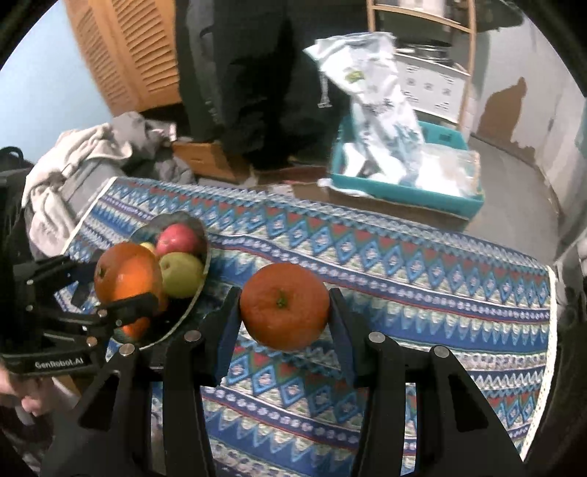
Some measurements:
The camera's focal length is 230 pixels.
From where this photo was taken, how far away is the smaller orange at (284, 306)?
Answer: Approximately 94 millimetres
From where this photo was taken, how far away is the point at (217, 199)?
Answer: Approximately 408 millimetres
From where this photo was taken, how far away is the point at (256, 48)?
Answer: Approximately 353 millimetres
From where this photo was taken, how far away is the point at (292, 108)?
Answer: Approximately 536 millimetres
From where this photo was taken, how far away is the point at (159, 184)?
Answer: Approximately 470 millimetres
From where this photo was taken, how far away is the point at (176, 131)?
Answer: Approximately 910 millimetres
